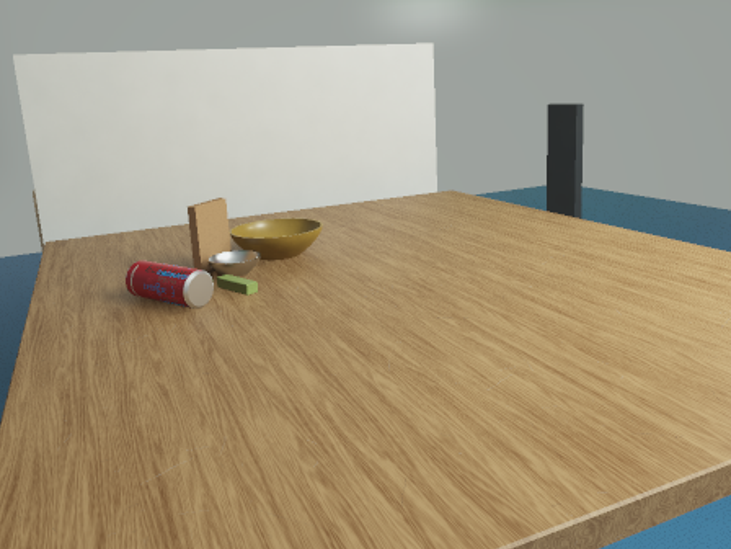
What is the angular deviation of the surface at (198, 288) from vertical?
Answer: 1 degree
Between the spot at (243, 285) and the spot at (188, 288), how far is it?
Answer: 9.3 cm
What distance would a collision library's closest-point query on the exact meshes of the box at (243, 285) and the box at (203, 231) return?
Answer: 7.3 cm
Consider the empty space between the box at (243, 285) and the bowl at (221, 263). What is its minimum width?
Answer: 1.7 cm
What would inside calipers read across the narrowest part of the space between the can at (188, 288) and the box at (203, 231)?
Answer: 8.2 cm
